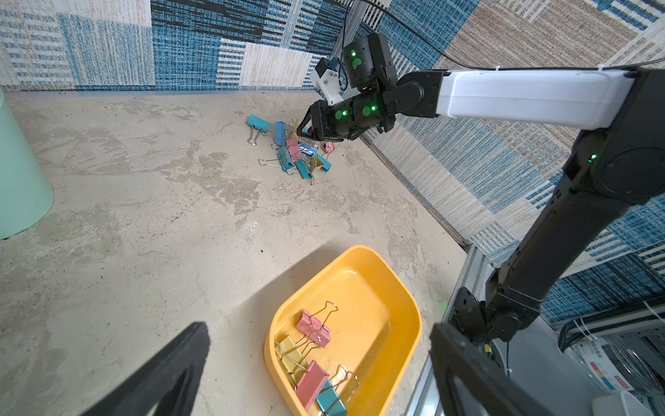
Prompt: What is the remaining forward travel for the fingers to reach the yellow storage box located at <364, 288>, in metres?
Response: About 0.260 m along the axis.

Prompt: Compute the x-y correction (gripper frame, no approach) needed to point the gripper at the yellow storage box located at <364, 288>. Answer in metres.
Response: In gripper coordinates, pointing the fingers straight at the yellow storage box located at <364, 288> calls for a shift of 0.080 m to the right and 0.246 m down.

